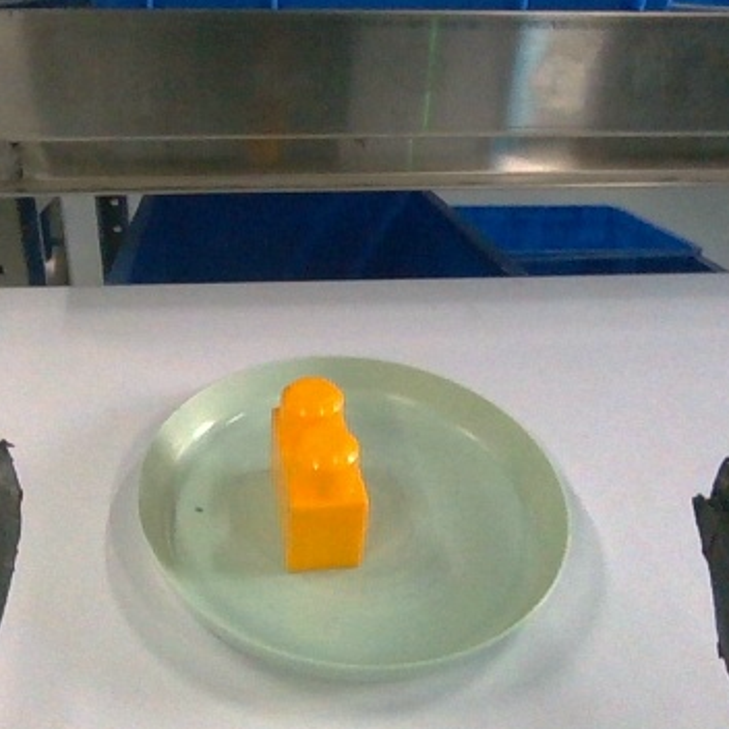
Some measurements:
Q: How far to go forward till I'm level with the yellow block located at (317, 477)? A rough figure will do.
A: About 7 inches.
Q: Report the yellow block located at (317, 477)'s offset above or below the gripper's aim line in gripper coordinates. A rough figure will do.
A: Down: 6 inches.
